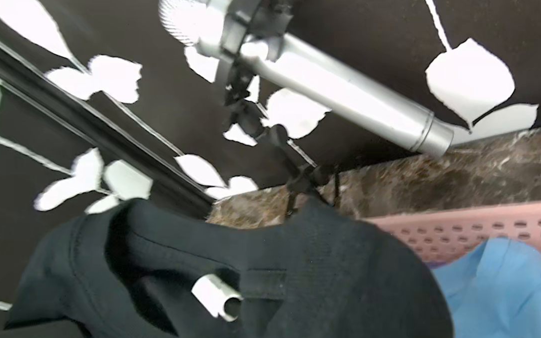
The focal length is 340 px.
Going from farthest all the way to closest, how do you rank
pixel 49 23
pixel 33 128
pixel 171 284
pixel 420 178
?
pixel 33 128
pixel 49 23
pixel 420 178
pixel 171 284

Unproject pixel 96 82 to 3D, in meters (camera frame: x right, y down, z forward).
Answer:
(-0.242, -0.112, 0.554)

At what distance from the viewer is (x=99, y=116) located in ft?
2.058

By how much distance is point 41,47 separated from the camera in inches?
21.15

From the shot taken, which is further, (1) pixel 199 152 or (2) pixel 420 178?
(1) pixel 199 152

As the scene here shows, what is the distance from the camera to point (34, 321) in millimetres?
180

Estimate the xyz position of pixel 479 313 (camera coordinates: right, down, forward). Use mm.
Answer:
(148, 95, 208)

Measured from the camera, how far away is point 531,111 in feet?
1.034

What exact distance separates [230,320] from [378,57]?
0.289 m

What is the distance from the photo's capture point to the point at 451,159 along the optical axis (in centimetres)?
36.2

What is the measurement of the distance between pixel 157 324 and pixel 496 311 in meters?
0.211

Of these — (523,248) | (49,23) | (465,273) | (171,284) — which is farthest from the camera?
(49,23)

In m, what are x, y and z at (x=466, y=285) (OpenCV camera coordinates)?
(0.148, 0.081, 0.226)

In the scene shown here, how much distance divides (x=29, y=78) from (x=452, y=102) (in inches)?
23.45

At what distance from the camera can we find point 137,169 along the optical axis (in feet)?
2.152

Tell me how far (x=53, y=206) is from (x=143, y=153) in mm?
158

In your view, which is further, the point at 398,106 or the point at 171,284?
the point at 398,106

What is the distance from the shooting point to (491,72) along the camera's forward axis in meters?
0.306

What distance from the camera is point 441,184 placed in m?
0.354

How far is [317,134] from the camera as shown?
0.465 m

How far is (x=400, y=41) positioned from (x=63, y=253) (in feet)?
0.999

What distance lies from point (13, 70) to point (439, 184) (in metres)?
0.612

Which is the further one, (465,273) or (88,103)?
(88,103)
